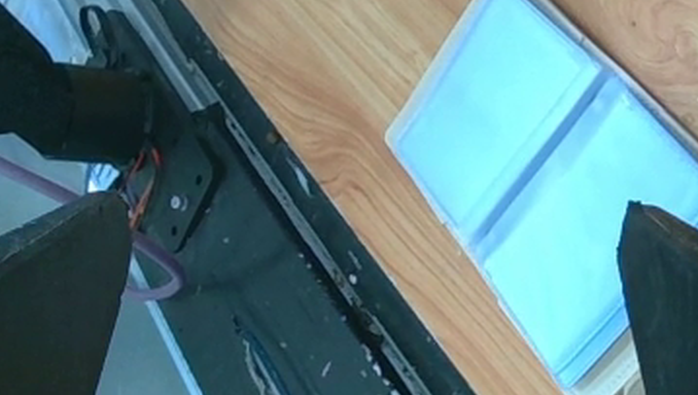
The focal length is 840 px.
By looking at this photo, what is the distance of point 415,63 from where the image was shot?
391mm

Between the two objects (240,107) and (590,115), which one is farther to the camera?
(240,107)

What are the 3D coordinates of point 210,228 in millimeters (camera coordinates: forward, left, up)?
(510, 81, -17)

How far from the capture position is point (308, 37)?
452mm

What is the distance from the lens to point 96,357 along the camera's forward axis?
142mm

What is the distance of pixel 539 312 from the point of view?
1.054 ft

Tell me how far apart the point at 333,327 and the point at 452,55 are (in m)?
0.15

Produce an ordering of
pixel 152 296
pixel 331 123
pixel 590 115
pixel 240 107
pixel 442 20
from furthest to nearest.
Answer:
1. pixel 152 296
2. pixel 240 107
3. pixel 331 123
4. pixel 442 20
5. pixel 590 115

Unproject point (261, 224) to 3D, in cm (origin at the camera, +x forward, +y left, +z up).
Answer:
(47.5, 4.8, -1.4)

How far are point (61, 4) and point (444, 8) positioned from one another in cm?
44.0

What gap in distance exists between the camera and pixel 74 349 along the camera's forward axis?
5.18 inches

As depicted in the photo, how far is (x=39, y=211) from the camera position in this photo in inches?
27.57

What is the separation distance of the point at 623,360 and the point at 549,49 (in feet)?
0.39

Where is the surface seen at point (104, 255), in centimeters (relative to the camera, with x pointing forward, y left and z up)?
(14.3, 4.0, -0.9)

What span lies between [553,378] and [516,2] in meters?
0.15

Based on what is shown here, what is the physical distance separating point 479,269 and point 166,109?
0.900 feet

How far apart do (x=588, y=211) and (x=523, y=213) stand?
0.098 ft

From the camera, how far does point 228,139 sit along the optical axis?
19.93 inches

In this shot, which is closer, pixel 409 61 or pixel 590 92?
pixel 590 92

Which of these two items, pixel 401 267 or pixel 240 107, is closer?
pixel 401 267

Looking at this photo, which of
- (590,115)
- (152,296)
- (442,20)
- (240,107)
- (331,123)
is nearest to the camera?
(590,115)

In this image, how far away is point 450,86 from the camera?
359mm

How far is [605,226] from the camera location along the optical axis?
0.988 feet
